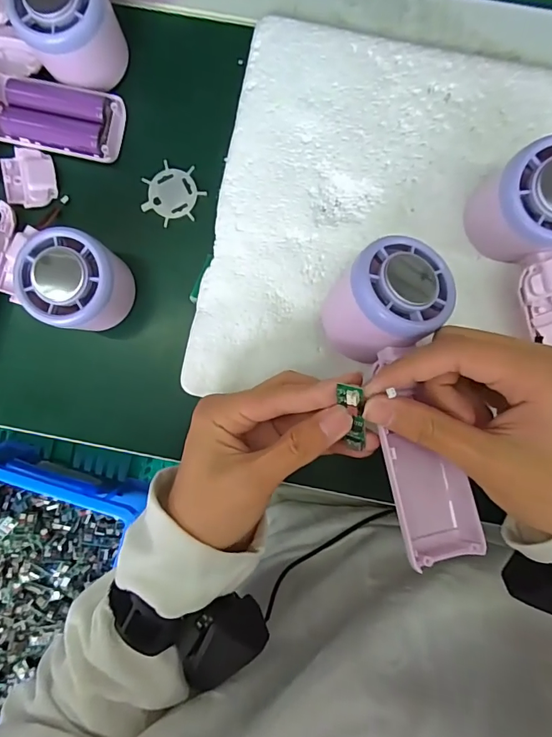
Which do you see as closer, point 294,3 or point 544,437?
point 544,437

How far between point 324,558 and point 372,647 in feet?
0.424

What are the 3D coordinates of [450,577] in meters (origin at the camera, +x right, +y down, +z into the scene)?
(0.125, 0.151, 0.327)

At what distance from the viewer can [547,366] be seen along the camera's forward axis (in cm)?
19.6

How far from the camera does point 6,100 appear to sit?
27.6 centimetres

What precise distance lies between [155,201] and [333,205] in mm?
120

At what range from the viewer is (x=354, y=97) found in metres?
0.286

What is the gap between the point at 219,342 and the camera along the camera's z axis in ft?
0.953

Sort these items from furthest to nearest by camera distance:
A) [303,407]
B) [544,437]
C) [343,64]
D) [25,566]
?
[25,566] > [343,64] > [303,407] > [544,437]

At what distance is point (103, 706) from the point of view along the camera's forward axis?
0.867 feet

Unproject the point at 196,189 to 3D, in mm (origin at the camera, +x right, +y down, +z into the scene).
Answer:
(-54, -120, 296)

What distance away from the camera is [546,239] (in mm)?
241

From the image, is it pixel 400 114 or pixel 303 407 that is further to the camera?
pixel 400 114

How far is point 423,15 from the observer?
29.7cm

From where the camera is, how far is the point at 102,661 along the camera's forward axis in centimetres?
25.9

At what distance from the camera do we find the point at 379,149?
28.8 cm

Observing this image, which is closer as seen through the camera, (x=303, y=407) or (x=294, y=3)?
(x=303, y=407)

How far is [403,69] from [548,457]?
24.8 centimetres

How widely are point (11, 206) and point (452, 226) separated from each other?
0.290m

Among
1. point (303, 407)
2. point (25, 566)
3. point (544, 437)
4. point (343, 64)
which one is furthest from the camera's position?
point (25, 566)

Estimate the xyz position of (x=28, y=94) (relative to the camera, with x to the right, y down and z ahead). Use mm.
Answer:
(-160, -176, 278)

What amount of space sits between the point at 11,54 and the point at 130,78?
0.081 m

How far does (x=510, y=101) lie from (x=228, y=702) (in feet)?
1.345
